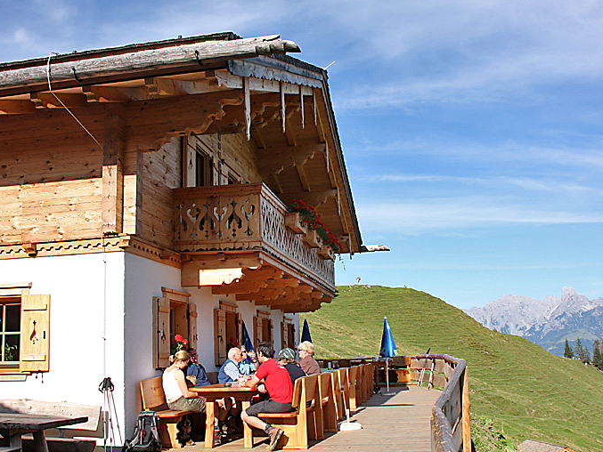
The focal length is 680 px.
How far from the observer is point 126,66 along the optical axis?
9028mm

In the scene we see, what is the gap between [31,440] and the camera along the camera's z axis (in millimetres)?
9798

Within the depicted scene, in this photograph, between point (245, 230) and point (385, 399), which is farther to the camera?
point (385, 399)

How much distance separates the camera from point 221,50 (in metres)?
8.78

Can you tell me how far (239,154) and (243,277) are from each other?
4.53 metres

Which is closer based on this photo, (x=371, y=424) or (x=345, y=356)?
(x=371, y=424)

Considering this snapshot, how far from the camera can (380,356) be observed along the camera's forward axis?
2366cm

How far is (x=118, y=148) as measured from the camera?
1055cm

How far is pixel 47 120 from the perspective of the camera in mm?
10991

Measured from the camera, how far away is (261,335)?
61.7ft

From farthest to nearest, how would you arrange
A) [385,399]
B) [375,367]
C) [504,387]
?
[504,387] > [375,367] > [385,399]

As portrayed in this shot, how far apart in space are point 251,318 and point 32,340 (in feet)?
25.6

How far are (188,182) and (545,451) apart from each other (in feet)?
85.9

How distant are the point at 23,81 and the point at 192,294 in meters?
5.26

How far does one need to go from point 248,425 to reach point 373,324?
213 feet

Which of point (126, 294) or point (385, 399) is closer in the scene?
point (126, 294)

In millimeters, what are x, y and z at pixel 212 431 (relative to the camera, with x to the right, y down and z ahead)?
(-1281, 2954, 9897)

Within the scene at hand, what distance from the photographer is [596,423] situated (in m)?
59.8

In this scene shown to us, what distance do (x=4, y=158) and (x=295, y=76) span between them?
512cm

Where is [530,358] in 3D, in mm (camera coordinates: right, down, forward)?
(26350, 15230, 78174)

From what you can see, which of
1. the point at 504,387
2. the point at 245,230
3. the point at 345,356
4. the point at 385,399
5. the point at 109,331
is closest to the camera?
the point at 109,331

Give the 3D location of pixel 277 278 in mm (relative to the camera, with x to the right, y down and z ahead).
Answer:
(-513, 1114, 14637)

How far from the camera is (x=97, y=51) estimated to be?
9.78m
